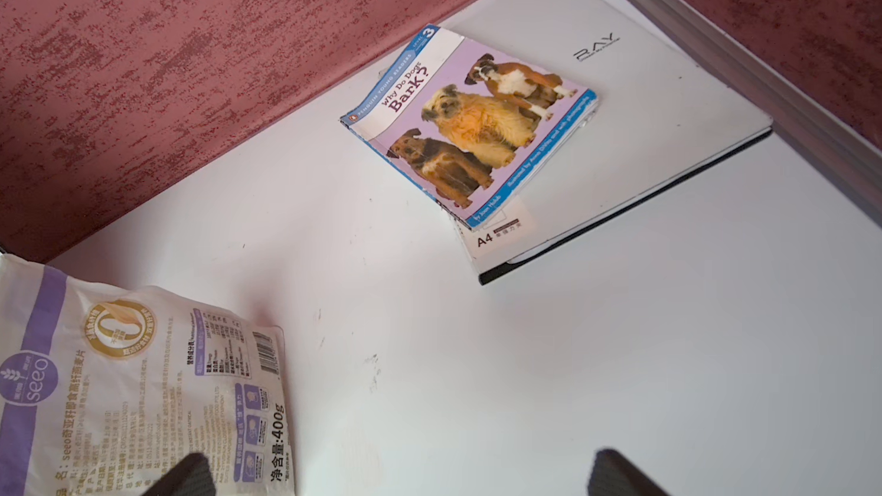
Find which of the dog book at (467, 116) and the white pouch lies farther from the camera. The dog book.
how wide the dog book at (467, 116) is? Roughly 0.151 m.
